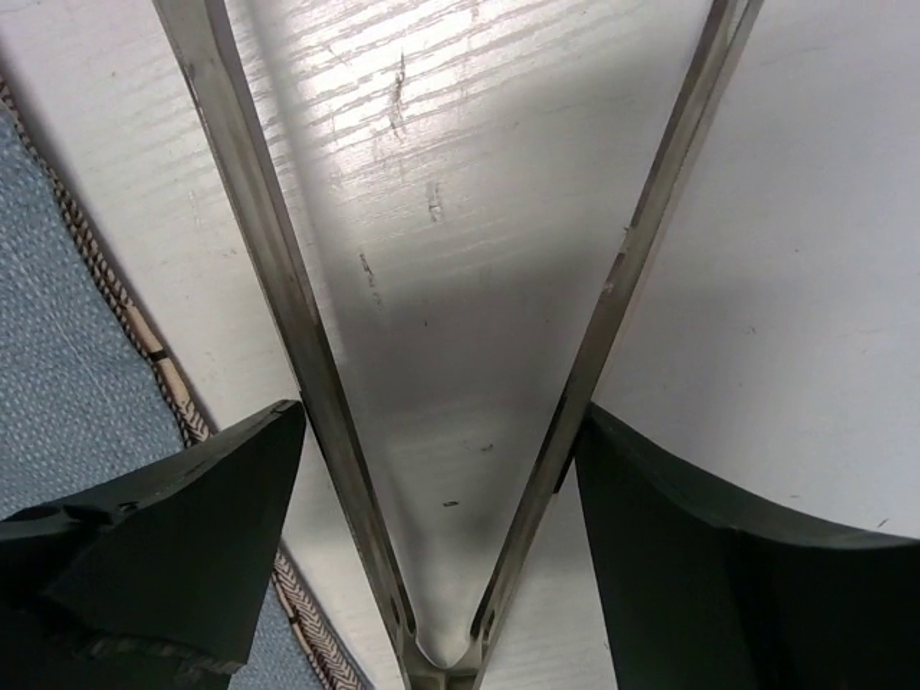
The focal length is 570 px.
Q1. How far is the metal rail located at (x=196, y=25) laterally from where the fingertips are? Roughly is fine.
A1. 0.05 m to the left

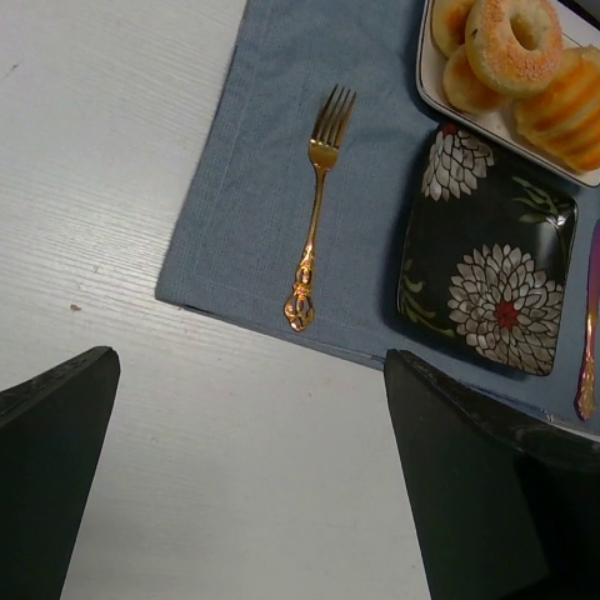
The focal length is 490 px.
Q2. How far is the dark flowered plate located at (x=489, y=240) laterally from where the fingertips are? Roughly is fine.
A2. 0.22 m to the right

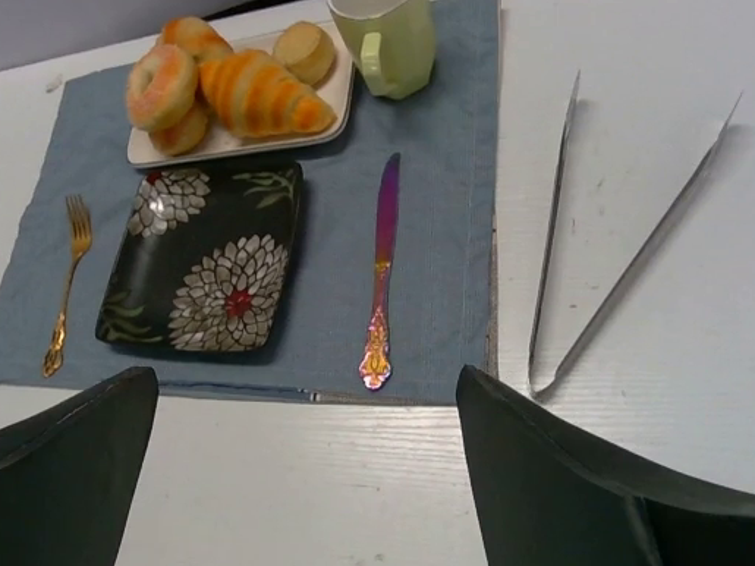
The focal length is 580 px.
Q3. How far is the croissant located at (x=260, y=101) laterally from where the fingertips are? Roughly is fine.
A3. 0.06 m to the left

